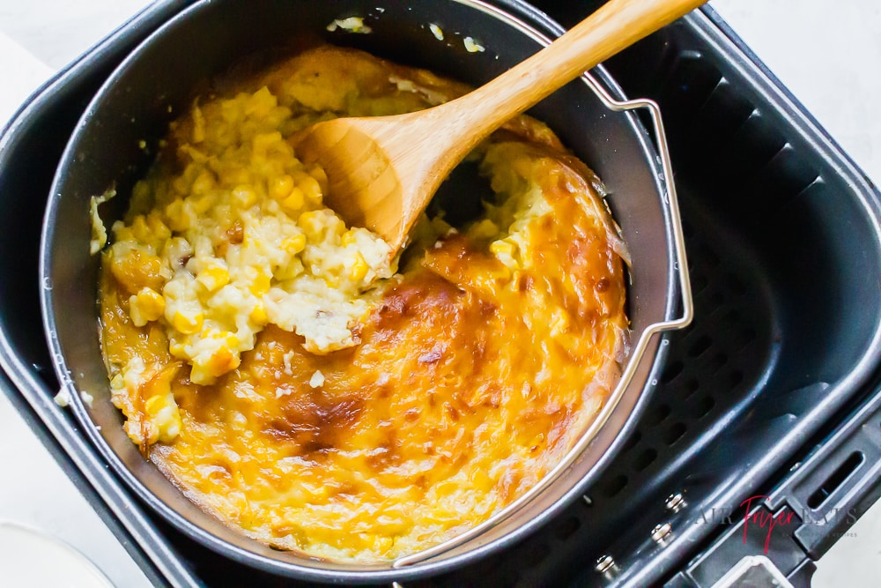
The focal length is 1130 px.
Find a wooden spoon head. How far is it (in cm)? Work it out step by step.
Location: (359, 174)
Opposite edges: (323, 122), (403, 241)
Size in the image = √((403 − 323)² + (241 − 122)²) = 143 px
Actual size ≈ 4.7 cm
Distance from the camera = focal length × actual size / size in the image = 1130 × 4.7 / 143 = 37.1 cm
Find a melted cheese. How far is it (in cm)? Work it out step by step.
Location: (407, 362)
Opposite edges: (136, 440), (622, 249)
Size in the image = √((622 − 136)² + (440 − 249)²) = 522 px
Actual size ≈ 16.7 cm
Distance from the camera = focal length × actual size / size in the image = 1130 × 16.7 / 522 = 36.2 cm
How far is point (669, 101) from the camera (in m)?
0.382
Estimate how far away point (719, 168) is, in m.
0.390
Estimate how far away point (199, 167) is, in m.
0.368
